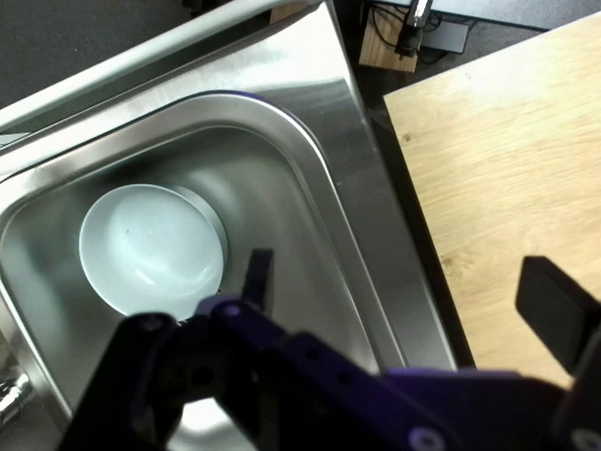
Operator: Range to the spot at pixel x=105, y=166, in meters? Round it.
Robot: Maybe 0.45 m.
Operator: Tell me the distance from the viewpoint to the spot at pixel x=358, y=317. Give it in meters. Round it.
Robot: Looks like 0.45 m.
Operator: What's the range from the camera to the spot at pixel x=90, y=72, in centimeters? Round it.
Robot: I'd estimate 36 cm.
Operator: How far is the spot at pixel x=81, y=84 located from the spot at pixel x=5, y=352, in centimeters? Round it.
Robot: Best guess: 39 cm.
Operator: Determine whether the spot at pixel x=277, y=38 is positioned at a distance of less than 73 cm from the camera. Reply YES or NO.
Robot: YES
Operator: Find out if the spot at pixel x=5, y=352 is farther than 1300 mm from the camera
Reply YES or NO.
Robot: NO
